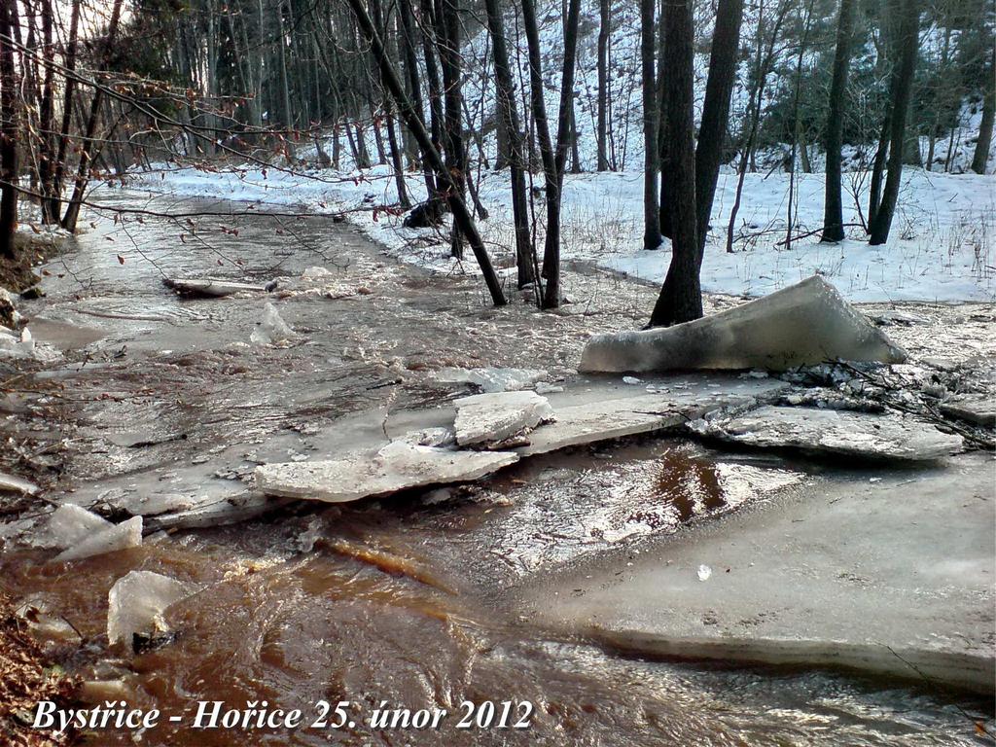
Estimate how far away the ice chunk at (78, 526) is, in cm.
384.4
